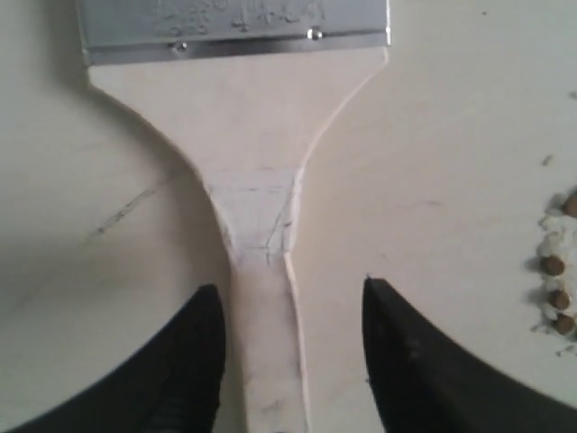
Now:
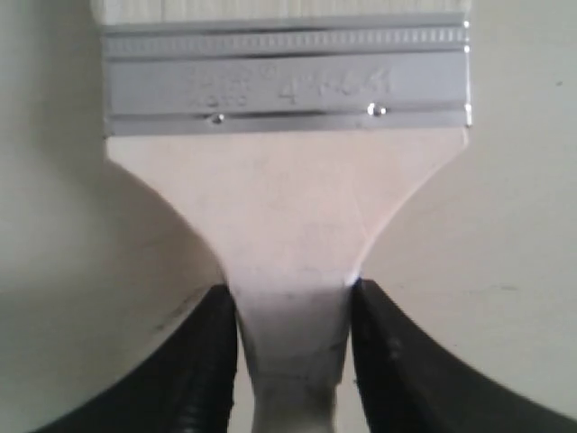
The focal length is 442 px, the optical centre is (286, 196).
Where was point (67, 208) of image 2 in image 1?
[23, 108]
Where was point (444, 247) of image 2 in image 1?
[370, 164]
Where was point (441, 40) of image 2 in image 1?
out of view
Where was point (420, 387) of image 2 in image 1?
on the gripper
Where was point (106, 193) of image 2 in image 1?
[62, 96]
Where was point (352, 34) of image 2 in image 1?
out of view
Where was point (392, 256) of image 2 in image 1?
[326, 171]
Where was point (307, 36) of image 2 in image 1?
out of view
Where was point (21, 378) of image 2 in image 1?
out of view
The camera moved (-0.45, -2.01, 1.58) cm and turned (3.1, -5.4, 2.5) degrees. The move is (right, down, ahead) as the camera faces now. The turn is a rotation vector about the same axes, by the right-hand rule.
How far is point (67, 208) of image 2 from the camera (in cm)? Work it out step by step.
Match in image 1: (23, 108)
Lens distortion: small
Without the rotation = (23, 108) rotated by (-3.1, 5.4, -2.5) degrees = (76, 146)
Parallax in y = 146 - 208 = -62 px
Pixels from centre = 146 - 196 = -50 px
Depth = (focal length · move down - pixels from centre · move ahead) / parallax = (442 · (-2.01) - (-50) · 1.58) / (-62) = (-888.42 - (-79)) / (-62) = -809.42 / (-62) = 13.1 cm
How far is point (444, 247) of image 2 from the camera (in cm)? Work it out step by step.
Match in image 1: (370, 164)
Lens distortion: small
Without the rotation = (370, 164) rotated by (-3.1, 5.4, -2.5) degrees = (413, 183)
Parallax in y = 183 - 247 = -64 px
Pixels from centre = 183 - 196 = -13 px
Depth = (focal length · move down - pixels from centre · move ahead) / parallax = (442 · (-2.01) - (-13) · 1.58) / (-64) = (-888.42 - (-20.54)) / (-64) = -867.88 / (-64) = 13.6 cm
